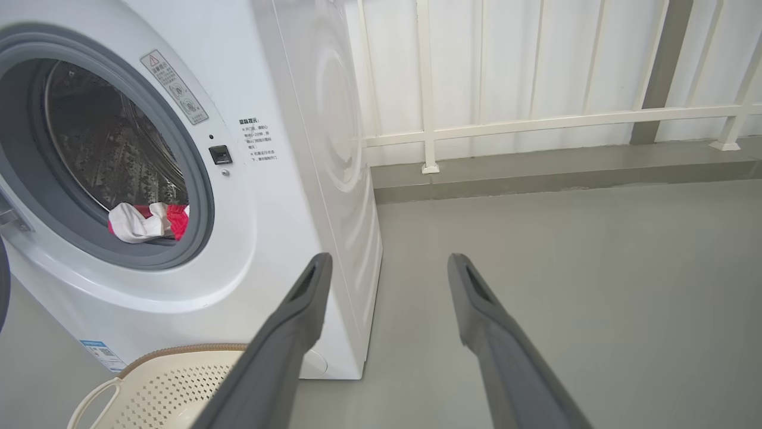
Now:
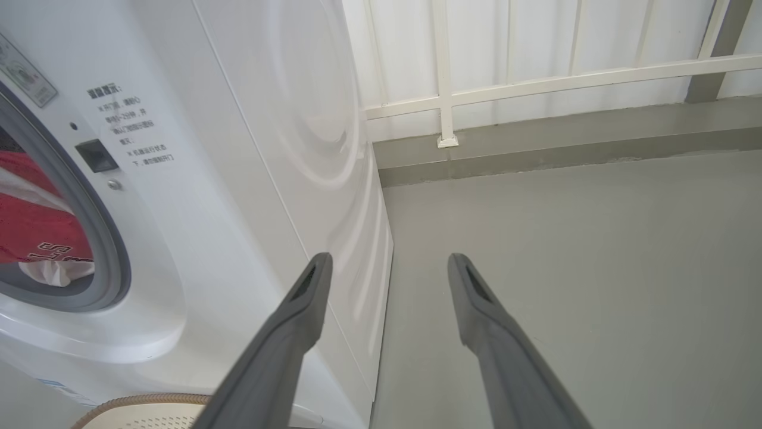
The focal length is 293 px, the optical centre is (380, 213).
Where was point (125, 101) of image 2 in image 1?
[258, 127]
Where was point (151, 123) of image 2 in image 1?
[270, 138]
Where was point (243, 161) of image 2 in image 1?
[307, 163]
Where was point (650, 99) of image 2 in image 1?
[599, 141]
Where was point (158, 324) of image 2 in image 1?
[216, 279]
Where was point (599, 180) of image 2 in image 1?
[553, 204]
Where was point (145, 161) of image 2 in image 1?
[259, 158]
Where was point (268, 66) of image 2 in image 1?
[318, 110]
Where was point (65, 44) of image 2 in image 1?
[233, 96]
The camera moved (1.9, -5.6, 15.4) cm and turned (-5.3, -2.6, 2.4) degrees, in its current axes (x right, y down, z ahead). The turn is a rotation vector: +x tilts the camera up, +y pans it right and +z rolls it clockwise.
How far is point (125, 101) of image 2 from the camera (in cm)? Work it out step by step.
Same point in image 1: (258, 127)
Lens distortion: too large to triangulate
Depth ≈ 15.6 cm
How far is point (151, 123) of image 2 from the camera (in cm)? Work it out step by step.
Same point in image 1: (270, 138)
Lens distortion: small
Without the rotation = (270, 138) rotated by (5.3, 2.6, -2.4) degrees = (279, 114)
Disparity in x = 279 - 151 = 128 px
Pixels from centre = 279 - 380 = -101 px
Depth = (focal length * move right - pixels from centre * move ahead) / disparity = (293 * 1.9 - (-101) * 15.4) / 128 = (556.7 - (-1555.4)) / 128 = 2112.1 / 128 = 16.5 cm
